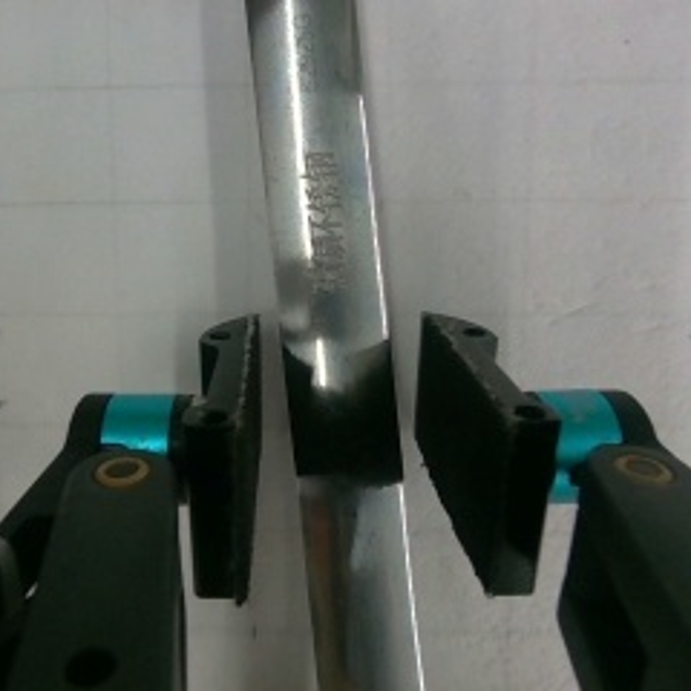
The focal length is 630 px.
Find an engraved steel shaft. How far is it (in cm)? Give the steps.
Location: (303, 30)
Opposite edges: (284, 350), (387, 339)
Size in pixels = √((387 - 284)² + (350 - 339)²) = 104 px
Real size ≈ 1.7 cm
Depth = focal length × real size / size in pixels = 630 × 1.7 / 104 = 10.3 cm
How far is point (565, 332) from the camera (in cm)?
10.8
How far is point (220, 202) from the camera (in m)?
0.107
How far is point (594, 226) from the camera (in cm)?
10.6
